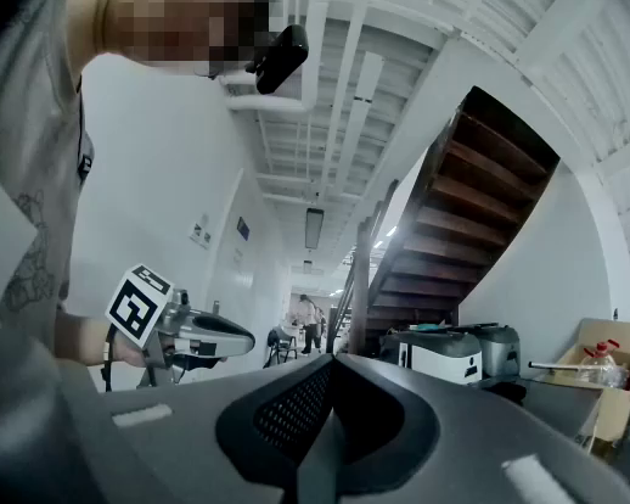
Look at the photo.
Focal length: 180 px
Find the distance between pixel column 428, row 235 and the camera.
1.47 meters
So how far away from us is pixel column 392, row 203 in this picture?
1.73 meters
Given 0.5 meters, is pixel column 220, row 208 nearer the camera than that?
Nope
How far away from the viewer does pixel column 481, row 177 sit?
1.03 meters
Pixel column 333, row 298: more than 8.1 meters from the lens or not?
Nope
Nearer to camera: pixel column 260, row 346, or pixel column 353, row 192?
Pixel column 353, row 192
